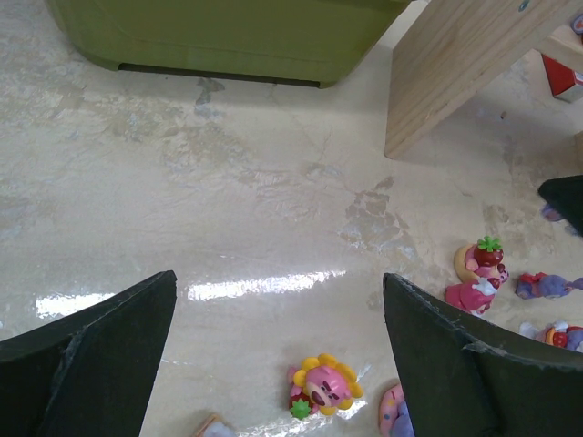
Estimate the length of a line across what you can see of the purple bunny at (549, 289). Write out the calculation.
True size ≈ 2.8 cm
Edges: (549, 275), (549, 298)
Size in pixels = 298 - 275 = 23 px
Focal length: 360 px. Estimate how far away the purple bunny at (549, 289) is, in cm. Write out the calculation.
Distance from the camera = focal length * true size / size in pixels = 360 * 2.8 / 23 = 43.8 cm
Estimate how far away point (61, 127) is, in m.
0.337
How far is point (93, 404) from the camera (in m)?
0.086
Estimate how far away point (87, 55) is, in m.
0.356
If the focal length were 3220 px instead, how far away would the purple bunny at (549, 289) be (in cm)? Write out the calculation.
Distance from the camera = focal length * true size / size in pixels = 3220 * 2.8 / 23 = 392.0 cm
